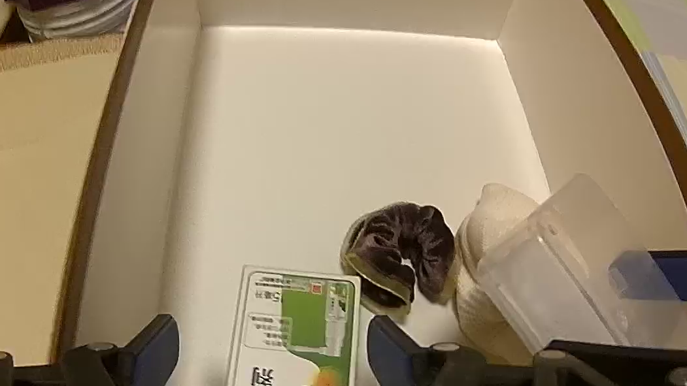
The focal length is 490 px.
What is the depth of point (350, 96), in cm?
32.0
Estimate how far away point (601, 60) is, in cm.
21.8
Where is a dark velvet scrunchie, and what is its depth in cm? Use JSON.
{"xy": [399, 256], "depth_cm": 22.8}
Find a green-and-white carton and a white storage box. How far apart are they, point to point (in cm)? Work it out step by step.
Green-and-white carton: pixel (294, 360), depth ≈ 20.3 cm
White storage box: pixel (353, 132), depth ≈ 30.5 cm
Difference in the image plane ≈ 12.1 cm
Depth difference = 30.5 − 20.3 = 10.2 cm
Total distance = √(difference in the image plane² + depth difference²) = √(12.1² + 10.2²) = 15.8 cm
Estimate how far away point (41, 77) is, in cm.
72.1
